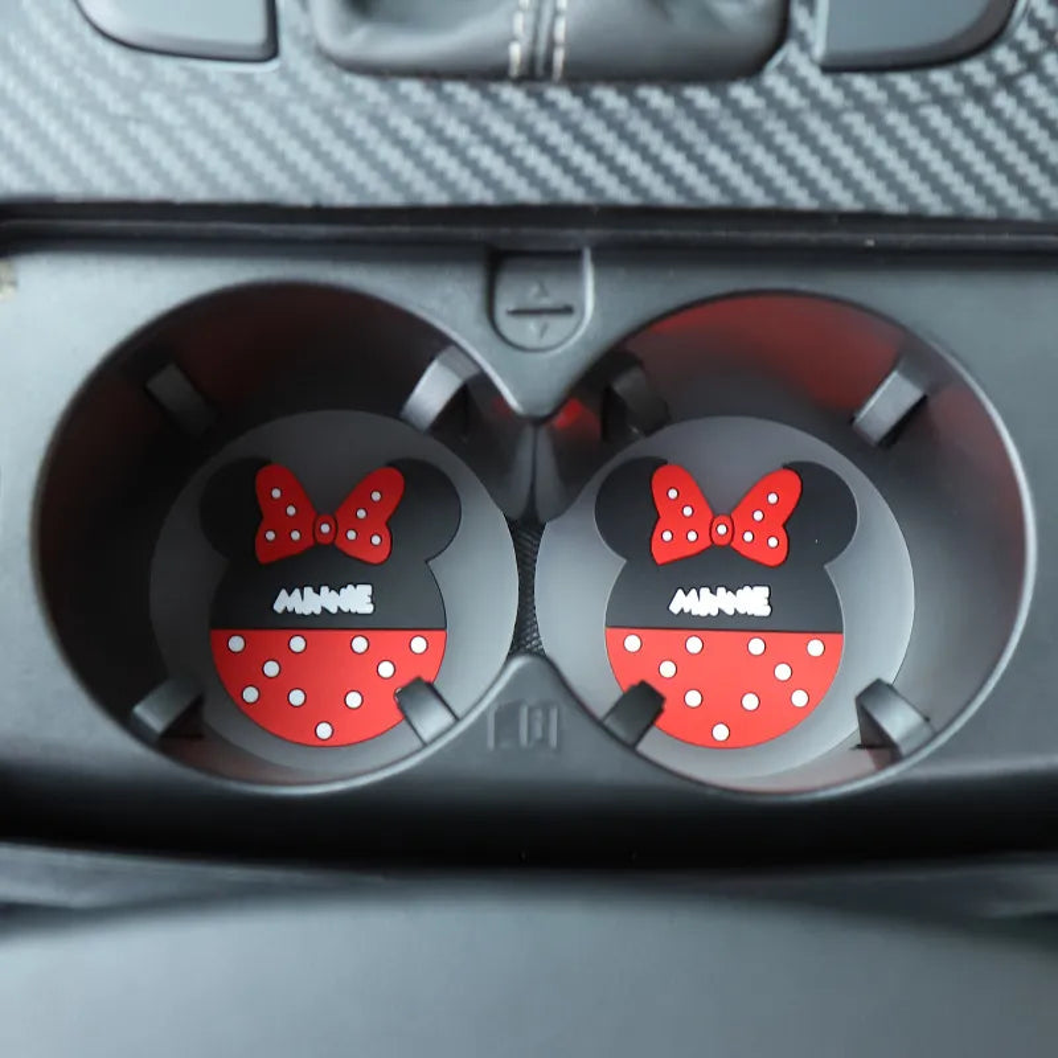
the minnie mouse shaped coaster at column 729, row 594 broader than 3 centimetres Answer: Yes
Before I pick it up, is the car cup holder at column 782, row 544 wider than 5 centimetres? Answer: Yes
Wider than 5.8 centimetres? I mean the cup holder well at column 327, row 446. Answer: Yes
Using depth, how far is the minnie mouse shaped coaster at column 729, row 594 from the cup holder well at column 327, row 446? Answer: 7.4 centimetres
